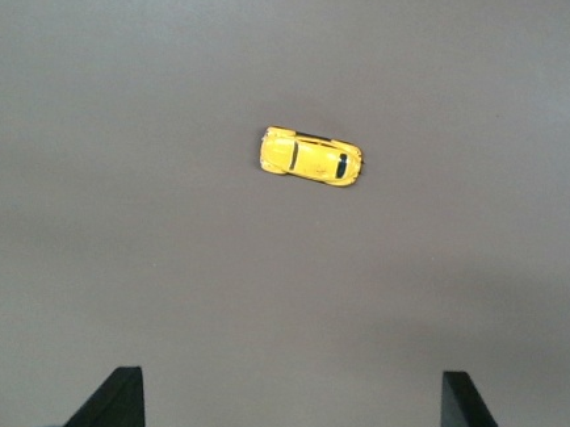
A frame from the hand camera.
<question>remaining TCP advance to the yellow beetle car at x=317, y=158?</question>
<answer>Approximately 36 centimeters</answer>
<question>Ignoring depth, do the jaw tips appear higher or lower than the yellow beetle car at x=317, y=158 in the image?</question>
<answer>Lower</answer>
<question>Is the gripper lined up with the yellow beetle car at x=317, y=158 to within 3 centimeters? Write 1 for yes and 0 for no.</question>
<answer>0</answer>
